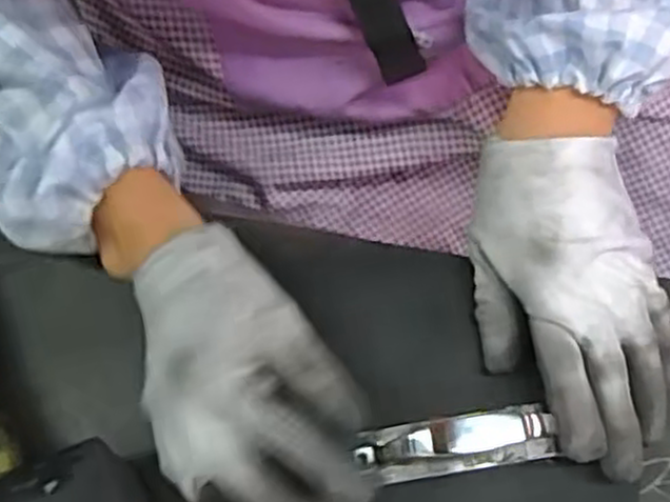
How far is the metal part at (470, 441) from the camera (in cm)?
36.4
